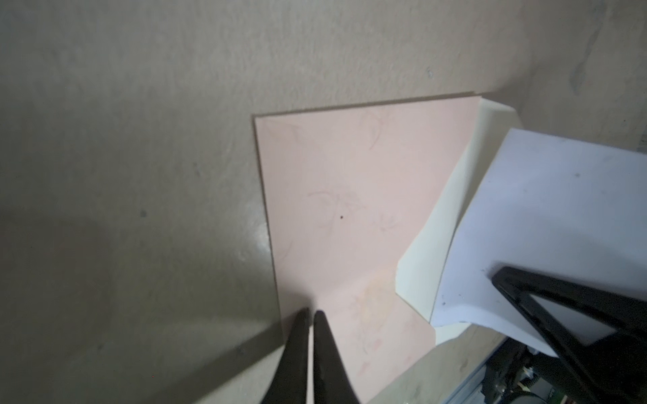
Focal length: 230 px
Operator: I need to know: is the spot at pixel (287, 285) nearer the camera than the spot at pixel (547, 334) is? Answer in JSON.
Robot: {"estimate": true}
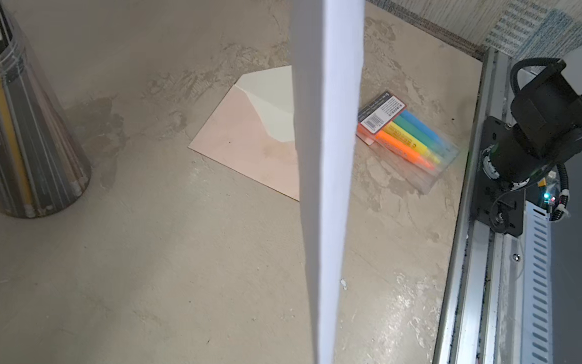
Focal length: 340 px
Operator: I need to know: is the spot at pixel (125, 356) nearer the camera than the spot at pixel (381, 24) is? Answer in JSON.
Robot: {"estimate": true}
